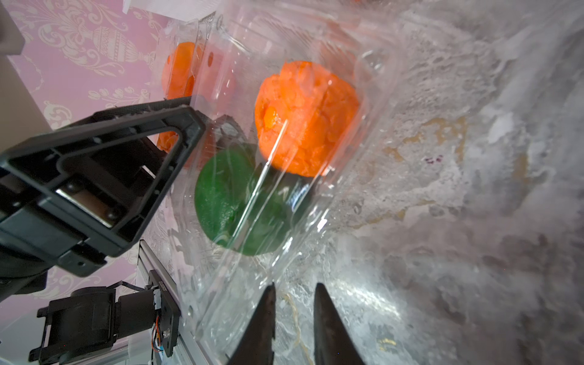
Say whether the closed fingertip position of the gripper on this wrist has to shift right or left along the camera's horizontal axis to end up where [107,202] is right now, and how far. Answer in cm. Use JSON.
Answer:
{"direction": "left", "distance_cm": 10.5}

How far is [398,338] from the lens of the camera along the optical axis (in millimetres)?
106

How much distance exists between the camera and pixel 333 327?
0.224 feet

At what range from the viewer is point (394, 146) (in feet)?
0.38

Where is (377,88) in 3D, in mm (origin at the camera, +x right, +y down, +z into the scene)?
(52, -52, 125)

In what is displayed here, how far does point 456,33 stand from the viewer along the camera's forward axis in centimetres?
9.9

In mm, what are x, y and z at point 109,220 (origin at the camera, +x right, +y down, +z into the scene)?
(-100, 21, 112)

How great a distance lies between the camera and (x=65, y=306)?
0.30 meters

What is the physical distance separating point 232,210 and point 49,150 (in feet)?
0.29

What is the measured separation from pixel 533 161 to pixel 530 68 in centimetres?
3.5

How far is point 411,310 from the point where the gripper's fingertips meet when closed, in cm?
6.1

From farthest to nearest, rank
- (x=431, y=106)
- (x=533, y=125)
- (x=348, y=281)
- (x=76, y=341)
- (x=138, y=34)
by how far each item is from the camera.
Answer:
(x=138, y=34) > (x=76, y=341) > (x=348, y=281) > (x=431, y=106) > (x=533, y=125)

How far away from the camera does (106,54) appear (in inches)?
22.41

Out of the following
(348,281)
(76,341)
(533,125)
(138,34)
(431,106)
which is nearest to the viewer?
(533,125)

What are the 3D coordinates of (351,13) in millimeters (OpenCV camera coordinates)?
(42, -108, 144)

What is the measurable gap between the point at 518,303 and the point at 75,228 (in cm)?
20.5

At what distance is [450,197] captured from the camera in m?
0.10

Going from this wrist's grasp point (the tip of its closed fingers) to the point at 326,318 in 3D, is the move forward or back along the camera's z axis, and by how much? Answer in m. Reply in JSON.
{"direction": "back", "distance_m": 0.023}

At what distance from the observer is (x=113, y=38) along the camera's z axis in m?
0.58

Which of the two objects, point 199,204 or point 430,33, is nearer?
point 430,33

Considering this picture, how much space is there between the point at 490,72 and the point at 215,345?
329mm

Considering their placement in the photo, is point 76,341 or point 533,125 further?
point 76,341

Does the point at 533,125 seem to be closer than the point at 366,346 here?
Yes

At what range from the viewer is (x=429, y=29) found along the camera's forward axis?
108 mm

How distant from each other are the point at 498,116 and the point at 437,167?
0.03 metres

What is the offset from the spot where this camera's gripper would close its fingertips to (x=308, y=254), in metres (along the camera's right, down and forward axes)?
(0.012, 0.002, 0.058)

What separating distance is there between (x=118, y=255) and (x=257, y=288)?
11.5 cm
